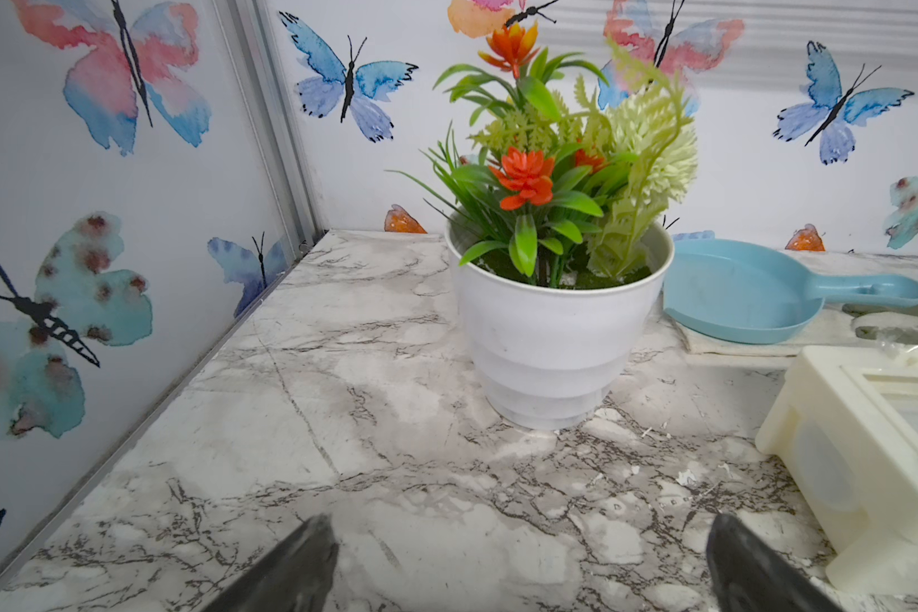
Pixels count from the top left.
From the jaws, how far left or right is the long cream dispenser box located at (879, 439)? Use centimetres.
=> right by 16.0 centimeters
teleop check: sideways distance from claw to the light blue handled dish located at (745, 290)? Use centimetres.
=> right by 23.0 centimeters
